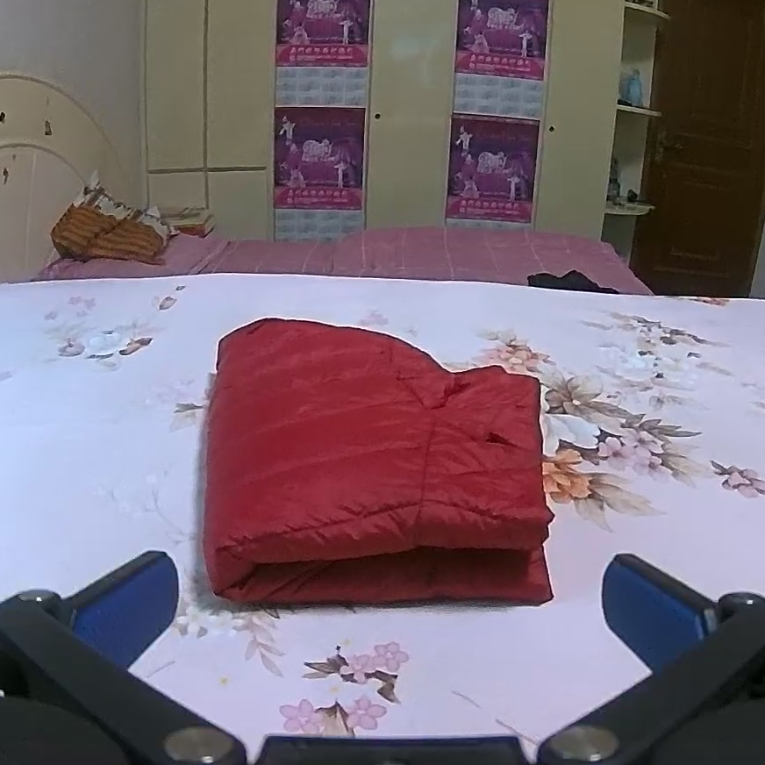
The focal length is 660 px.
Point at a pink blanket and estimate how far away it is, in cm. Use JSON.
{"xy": [401, 253], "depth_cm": 208.8}
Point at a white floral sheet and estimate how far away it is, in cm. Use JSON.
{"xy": [16, 443], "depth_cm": 52.2}
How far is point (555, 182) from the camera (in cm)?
274.3
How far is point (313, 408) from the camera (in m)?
0.471
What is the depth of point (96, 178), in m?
2.083
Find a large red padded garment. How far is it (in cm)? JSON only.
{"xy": [362, 471], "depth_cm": 40.2}
